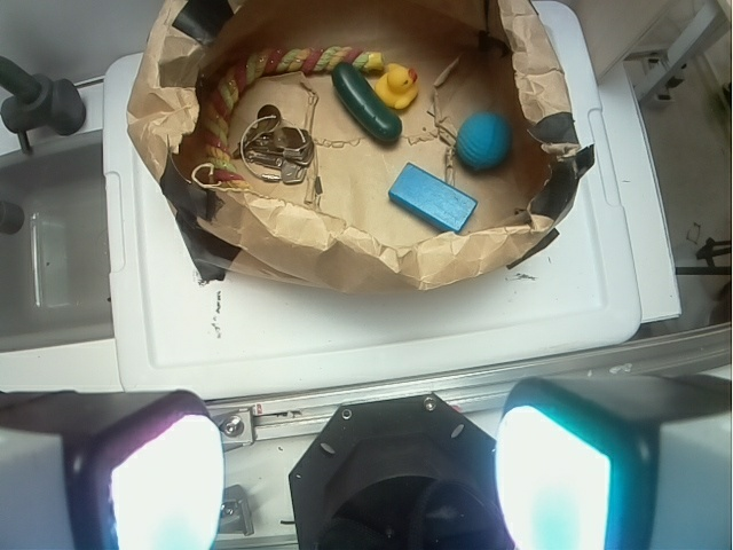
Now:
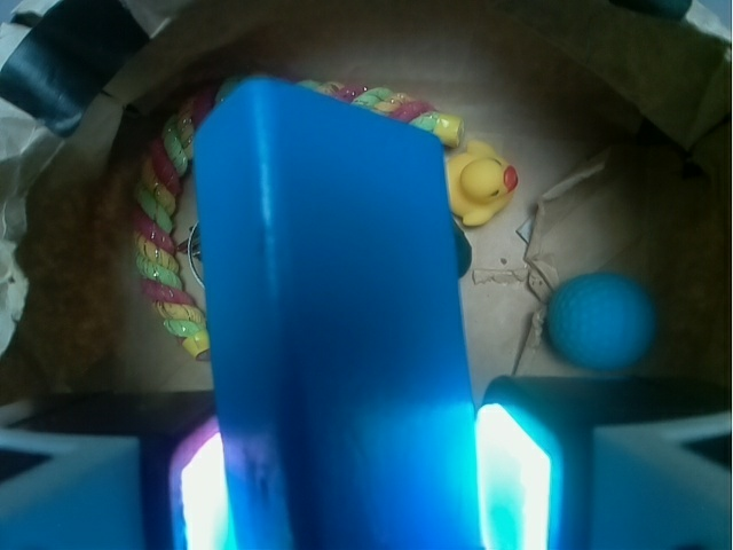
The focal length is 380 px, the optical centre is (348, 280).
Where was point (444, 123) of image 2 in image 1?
[372, 55]
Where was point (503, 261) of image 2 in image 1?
[424, 129]
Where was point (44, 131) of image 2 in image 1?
[198, 46]
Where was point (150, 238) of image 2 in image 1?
[218, 147]
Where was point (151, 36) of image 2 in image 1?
[234, 12]
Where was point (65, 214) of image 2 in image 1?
hidden
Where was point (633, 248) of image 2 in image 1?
[493, 105]
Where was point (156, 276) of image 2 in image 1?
[224, 166]
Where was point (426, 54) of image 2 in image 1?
[356, 26]
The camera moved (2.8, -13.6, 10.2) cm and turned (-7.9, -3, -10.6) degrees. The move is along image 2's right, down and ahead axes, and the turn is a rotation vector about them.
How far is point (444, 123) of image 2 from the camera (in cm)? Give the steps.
Same point in image 1: (372, 55)
Lens distortion: small
With the camera's turn undone = (372, 55) rotated by (7.9, 3, 10.6) degrees = (446, -13)
Shift in y = -13 - 123 = -136 px
Pixels from centre = -13 - 280 = -293 px
Depth = (focal length · move down - pixels from centre · move ahead) / shift = (380 · (-13.6) - (-293) · 10.2) / (-136) = (-5168 - (-2988.6)) / (-136) = -2179.4 / (-136) = 16.0 cm
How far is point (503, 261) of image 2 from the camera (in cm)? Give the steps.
Same point in image 1: (424, 129)
Lens distortion: small
With the camera's turn undone = (424, 129) rotated by (7.9, 3, 10.6) degrees = (484, 82)
Shift in y = 82 - 261 = -179 px
Pixels from centre = 82 - 280 = -198 px
Depth = (focal length · move down - pixels from centre · move ahead) / shift = (380 · (-13.6) - (-198) · 10.2) / (-179) = (-5168 - (-2019.6)) / (-179) = -3148.4 / (-179) = 17.6 cm
